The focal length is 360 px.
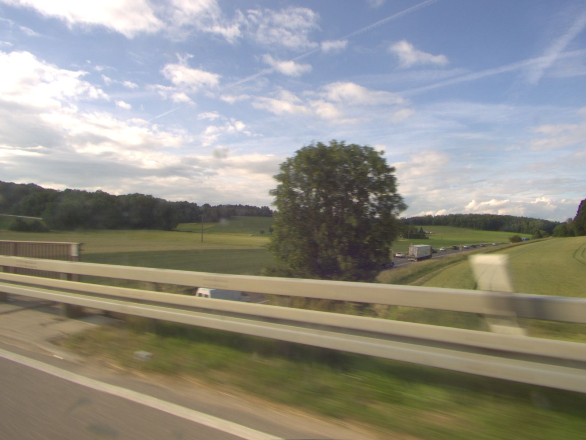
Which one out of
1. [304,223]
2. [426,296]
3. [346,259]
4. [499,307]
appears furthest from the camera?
[426,296]

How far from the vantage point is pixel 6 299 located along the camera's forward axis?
653cm

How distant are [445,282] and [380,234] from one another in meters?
31.1

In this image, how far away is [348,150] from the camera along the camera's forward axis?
25.2 m

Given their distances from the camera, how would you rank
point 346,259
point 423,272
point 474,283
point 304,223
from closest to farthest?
point 346,259 < point 304,223 < point 474,283 < point 423,272

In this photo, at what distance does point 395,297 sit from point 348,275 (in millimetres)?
22029

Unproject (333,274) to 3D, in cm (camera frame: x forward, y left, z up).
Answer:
(2379, -272, -347)

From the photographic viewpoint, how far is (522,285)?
43020 millimetres

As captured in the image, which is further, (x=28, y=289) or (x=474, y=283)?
(x=474, y=283)

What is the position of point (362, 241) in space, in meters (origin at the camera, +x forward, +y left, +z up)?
(23.56, -4.61, -1.33)

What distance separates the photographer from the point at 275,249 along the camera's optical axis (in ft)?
77.2

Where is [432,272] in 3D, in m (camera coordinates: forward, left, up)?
(65.84, -26.16, -9.39)

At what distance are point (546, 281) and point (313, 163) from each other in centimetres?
3963

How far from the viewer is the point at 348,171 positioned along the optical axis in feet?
78.2

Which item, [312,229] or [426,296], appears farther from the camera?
[426,296]

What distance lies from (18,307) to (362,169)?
65.6ft

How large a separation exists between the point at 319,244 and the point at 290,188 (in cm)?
422

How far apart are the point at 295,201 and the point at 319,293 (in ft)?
21.3

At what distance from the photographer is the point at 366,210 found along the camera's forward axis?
2468 cm

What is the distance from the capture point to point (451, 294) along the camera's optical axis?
3973 centimetres

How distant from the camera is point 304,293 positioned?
907 inches

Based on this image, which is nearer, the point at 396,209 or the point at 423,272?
the point at 396,209

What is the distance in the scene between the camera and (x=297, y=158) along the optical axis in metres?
24.8
